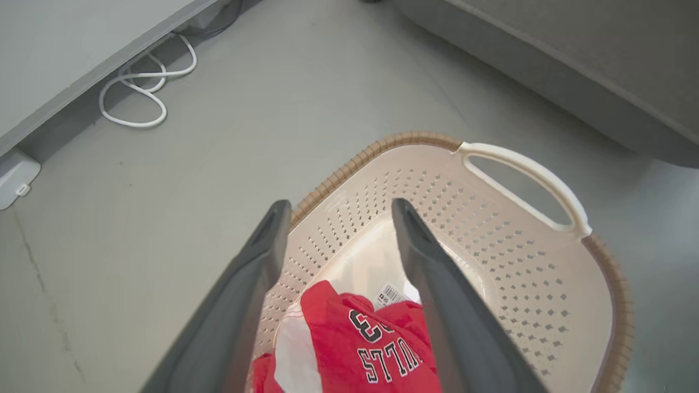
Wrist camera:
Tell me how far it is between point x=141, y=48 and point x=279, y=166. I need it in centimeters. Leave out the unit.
31.2

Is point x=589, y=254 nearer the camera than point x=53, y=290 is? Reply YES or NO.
YES

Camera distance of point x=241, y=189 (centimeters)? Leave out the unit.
38.9

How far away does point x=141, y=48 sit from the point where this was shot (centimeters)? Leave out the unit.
42.4

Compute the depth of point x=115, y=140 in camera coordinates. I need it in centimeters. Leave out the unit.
43.1

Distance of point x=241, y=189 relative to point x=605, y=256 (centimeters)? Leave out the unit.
40.2

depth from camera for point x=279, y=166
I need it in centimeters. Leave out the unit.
40.1

